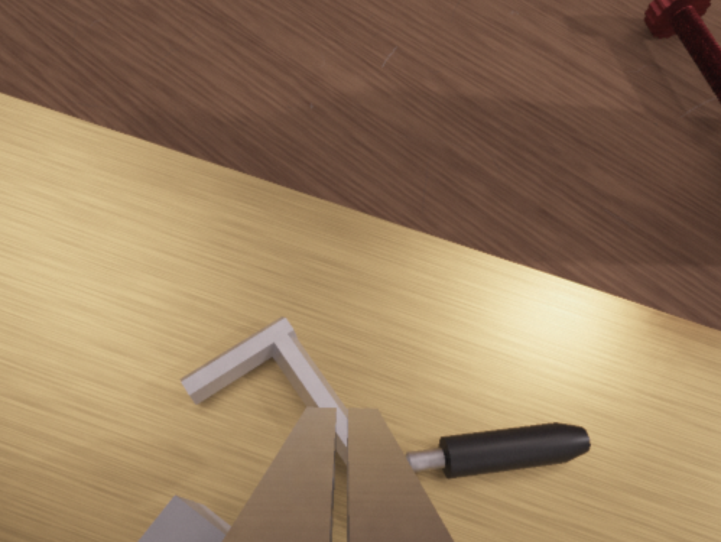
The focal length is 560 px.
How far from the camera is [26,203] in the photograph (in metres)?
0.179

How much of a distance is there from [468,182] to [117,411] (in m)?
0.137

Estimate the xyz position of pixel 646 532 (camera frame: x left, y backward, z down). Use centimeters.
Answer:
(-8.0, -15.3, 7.3)

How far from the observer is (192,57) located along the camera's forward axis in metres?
0.215

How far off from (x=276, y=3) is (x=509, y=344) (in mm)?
166

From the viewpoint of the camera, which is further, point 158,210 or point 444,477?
point 158,210

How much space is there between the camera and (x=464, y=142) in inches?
8.26

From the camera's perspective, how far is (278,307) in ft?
0.564

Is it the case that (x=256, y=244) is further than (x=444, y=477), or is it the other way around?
(x=256, y=244)

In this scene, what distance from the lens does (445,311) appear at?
6.96 inches

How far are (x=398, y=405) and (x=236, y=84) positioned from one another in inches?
5.25

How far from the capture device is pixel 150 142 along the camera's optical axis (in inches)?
7.73

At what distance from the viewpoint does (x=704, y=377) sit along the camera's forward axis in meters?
0.175

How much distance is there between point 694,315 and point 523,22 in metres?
0.139

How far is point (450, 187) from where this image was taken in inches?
7.88

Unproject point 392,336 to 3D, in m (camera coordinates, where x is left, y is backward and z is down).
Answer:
(-0.010, -0.171, 0.020)
